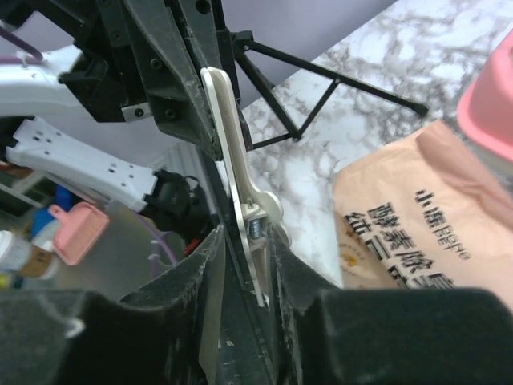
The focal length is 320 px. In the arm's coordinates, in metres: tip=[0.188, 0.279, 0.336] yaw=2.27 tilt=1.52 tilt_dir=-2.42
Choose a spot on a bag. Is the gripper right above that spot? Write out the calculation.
Bag: pixel (425, 216)
Where the gripper would land: (248, 238)
Offset right in the image ~ 0.090 m
Offset up in the image ~ 0.070 m
Image right, in the arm's axes = (cos(yaw), sin(yaw)) = (cos(2.27), sin(2.27)) = (-0.644, 0.765)
Image up, in the arm's axes = (-sin(yaw), cos(yaw)) = (-0.765, -0.644)
Move = offset right * image right + offset up * image up = 0.090 * (-0.644, 0.765) + 0.070 * (-0.765, -0.644) = (-0.112, 0.024) m
Goal = tip + move = (0.188, 0.279) + (-0.112, 0.024) = (0.076, 0.303) m
Distance to move = sqrt((-0.112)**2 + 0.024**2) = 0.115 m
Lined up (within 0.02 m)? 0.115 >= 0.02, so no
